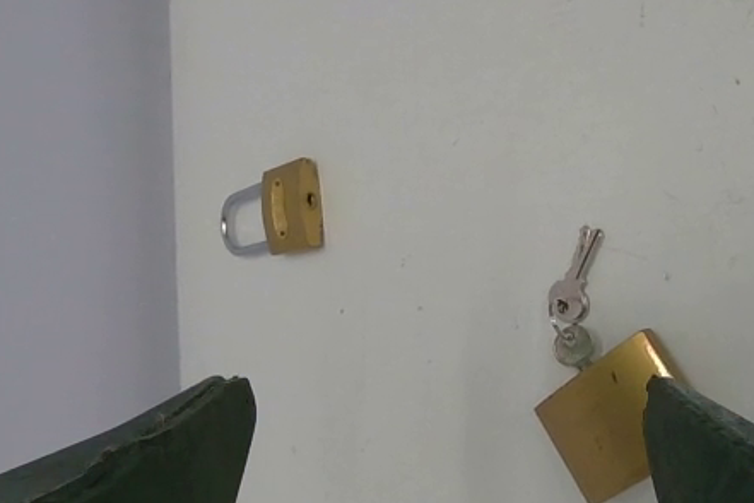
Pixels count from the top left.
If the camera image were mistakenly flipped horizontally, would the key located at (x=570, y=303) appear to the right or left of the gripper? left
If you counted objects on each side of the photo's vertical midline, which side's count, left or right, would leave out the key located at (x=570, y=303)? left
